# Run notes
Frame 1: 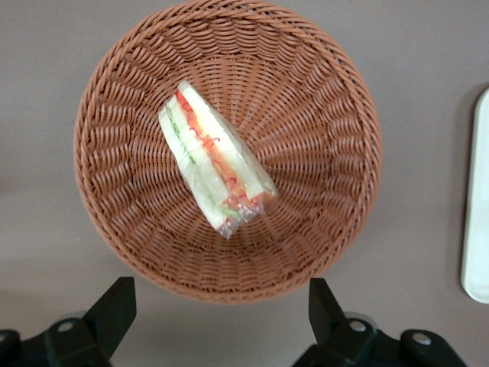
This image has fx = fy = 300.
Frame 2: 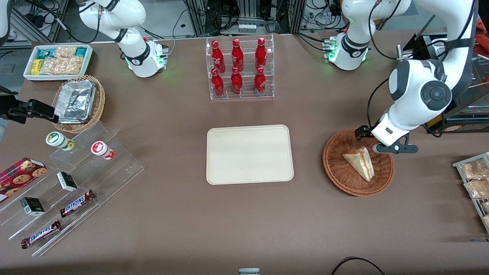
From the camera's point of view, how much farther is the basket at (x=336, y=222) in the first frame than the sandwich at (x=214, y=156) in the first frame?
about 7.1 centimetres
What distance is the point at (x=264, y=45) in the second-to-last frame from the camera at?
about 27.9 centimetres
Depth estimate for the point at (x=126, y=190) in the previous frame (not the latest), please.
about 32.3 centimetres
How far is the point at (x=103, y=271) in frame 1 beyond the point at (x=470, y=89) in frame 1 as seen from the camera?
about 5.1 centimetres
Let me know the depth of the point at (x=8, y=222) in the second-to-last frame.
about 35.2 centimetres
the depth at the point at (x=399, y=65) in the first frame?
about 31.0 centimetres
